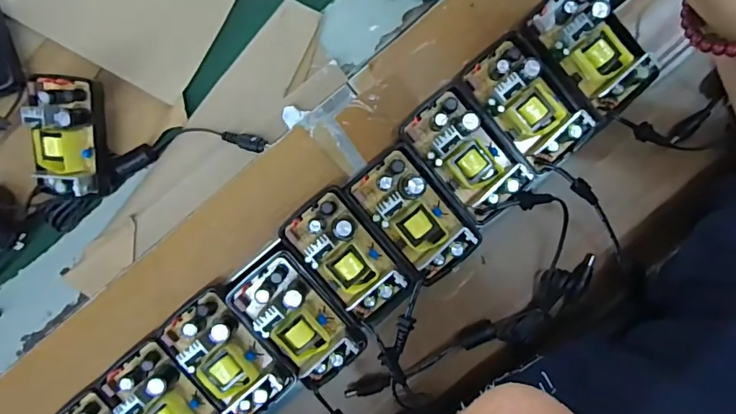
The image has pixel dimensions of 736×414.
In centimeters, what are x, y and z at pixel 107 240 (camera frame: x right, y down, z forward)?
(-18.5, 2.4, 36.3)

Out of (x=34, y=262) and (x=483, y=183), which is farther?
(x=34, y=262)

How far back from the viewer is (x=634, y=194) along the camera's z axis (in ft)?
1.169

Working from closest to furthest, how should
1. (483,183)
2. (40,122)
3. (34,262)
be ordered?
(483,183) → (40,122) → (34,262)

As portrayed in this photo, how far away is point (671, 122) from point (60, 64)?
454mm

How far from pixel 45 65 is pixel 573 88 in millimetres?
371

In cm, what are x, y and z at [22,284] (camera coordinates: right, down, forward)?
(-25.2, 5.7, 37.7)

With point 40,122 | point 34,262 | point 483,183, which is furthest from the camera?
point 34,262

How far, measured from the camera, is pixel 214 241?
0.313 metres

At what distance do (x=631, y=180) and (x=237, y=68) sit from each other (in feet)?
1.009

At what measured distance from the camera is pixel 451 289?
36.0 centimetres

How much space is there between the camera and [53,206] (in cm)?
37.0

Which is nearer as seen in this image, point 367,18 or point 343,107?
point 343,107

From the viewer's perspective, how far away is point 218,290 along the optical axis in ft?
1.030

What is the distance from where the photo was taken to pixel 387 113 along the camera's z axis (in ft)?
1.007

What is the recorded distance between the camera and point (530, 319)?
0.346 meters

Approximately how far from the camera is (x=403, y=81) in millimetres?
305

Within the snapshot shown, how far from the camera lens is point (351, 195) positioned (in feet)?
0.971

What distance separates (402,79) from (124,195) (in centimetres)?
21.9

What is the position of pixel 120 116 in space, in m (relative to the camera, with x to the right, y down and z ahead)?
(-0.181, -0.067, 0.373)

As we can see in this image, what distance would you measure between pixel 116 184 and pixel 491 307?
289 mm

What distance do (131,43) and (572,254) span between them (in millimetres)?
366

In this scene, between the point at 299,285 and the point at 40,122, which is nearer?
the point at 299,285
